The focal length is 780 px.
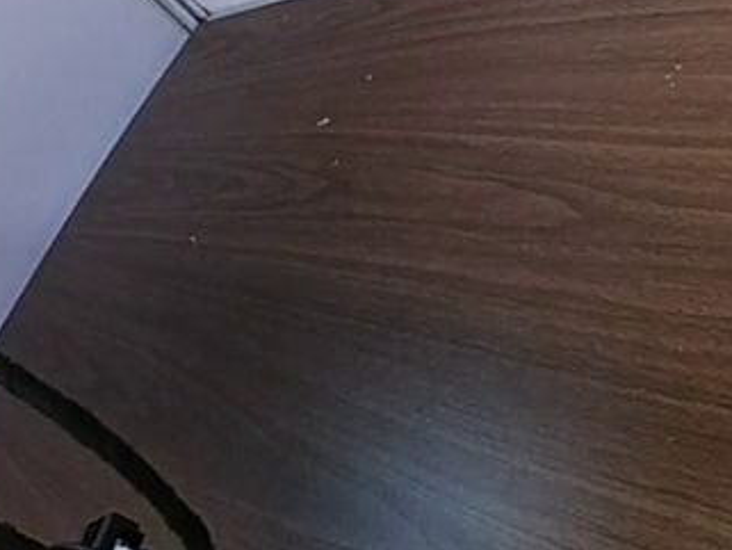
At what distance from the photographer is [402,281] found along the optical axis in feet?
1.447

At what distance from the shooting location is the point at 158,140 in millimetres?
765

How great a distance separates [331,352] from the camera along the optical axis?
44.4cm

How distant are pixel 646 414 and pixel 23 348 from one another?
59.9cm

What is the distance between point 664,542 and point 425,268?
8.32 inches

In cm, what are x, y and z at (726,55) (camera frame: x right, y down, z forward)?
(19.9, -11.8, 38.2)

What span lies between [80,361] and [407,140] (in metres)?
0.327

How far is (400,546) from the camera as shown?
0.345 m

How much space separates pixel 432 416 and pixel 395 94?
0.264 metres

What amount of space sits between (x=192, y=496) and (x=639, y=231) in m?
0.294

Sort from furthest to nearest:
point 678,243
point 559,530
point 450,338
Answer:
point 450,338 > point 678,243 > point 559,530

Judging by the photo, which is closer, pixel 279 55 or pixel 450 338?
pixel 450 338

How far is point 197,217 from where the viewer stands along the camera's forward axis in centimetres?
62.7

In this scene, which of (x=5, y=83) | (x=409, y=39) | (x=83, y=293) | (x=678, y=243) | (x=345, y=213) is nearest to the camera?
(x=678, y=243)

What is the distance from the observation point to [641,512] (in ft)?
0.941

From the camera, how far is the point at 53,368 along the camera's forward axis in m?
0.642

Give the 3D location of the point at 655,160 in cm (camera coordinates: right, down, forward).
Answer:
(14.9, -5.7, 37.6)

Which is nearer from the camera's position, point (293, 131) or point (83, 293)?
point (293, 131)

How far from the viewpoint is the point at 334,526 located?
0.373m

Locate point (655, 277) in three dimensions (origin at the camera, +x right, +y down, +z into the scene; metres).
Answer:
(0.134, 0.001, 0.341)

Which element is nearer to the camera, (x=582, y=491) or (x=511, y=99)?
(x=582, y=491)

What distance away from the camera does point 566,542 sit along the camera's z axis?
0.980ft

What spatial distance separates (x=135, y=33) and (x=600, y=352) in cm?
75.9
